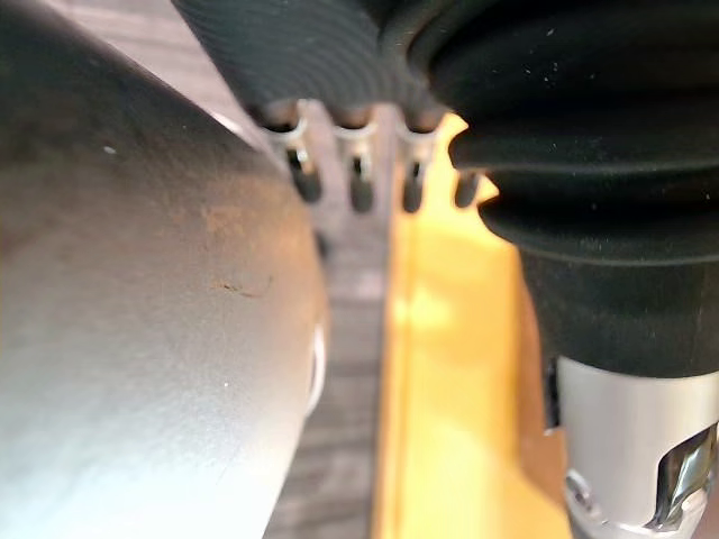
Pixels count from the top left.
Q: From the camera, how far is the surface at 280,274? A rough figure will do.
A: 10 cm.
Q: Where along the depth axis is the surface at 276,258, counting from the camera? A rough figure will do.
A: 10 cm.
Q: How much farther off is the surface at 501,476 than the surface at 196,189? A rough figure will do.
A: 34 cm.
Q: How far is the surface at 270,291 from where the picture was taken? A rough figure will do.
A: 9 cm.
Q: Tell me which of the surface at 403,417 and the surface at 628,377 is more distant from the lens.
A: The surface at 403,417.
